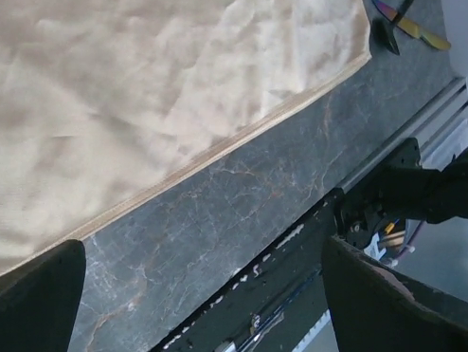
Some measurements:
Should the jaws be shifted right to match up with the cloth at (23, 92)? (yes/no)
no
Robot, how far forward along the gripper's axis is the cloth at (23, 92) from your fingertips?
Around 5.1 inches forward.
